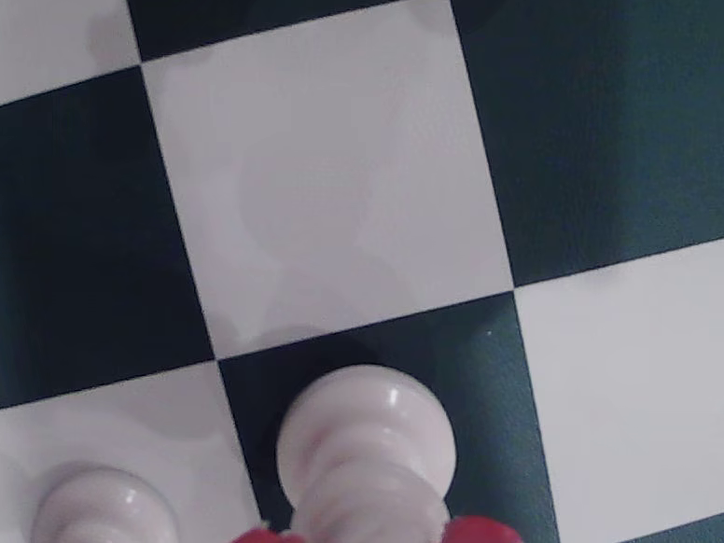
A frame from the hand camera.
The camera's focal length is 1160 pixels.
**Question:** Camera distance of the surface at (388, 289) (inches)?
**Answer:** around 6 inches

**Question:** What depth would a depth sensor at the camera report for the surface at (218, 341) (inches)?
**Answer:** around 6 inches

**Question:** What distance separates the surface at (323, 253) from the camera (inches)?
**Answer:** around 5 inches

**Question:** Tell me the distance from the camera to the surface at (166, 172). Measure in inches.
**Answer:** around 5 inches

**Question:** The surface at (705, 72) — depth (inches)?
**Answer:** around 5 inches

